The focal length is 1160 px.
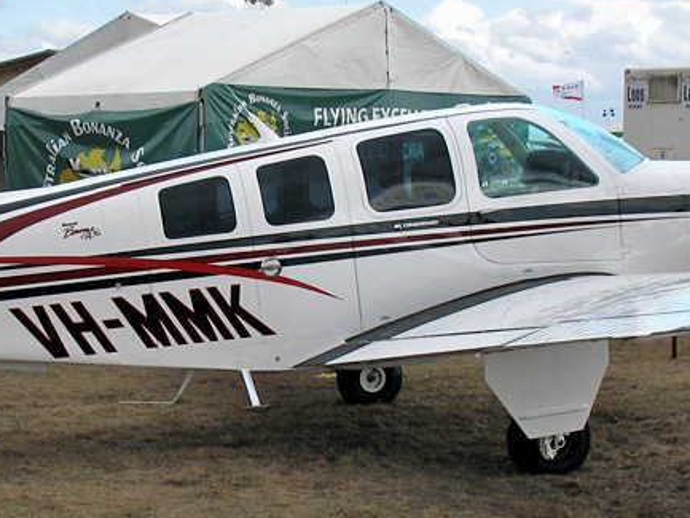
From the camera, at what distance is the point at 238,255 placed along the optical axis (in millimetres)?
7190

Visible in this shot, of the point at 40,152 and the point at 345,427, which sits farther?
the point at 40,152

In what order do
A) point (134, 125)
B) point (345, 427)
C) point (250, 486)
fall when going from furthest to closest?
point (134, 125), point (345, 427), point (250, 486)

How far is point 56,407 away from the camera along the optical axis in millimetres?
9074

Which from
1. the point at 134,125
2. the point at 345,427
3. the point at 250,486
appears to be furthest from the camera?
the point at 134,125

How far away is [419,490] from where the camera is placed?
6816mm

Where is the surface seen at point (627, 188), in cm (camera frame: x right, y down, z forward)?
(186, -46, 776)

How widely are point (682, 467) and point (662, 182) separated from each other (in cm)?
190

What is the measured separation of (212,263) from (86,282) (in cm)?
78

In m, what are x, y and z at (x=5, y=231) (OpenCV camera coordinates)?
(-2.09, -0.17, 7.04)

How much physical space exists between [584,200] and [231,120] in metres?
9.17

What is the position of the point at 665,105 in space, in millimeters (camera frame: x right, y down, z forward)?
(8220, -3937, 30310)

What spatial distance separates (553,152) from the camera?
770 cm

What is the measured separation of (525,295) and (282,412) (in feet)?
8.29

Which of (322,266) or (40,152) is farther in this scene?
(40,152)

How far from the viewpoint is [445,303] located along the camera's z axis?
7.43 m

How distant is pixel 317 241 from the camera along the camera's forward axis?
23.9ft

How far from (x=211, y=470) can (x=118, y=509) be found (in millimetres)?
931

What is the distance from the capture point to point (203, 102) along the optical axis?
52.4ft

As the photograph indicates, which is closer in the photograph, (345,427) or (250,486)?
(250,486)

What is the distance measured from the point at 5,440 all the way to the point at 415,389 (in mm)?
3450

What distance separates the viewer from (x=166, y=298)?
715cm

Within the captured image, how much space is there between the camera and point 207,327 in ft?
23.6
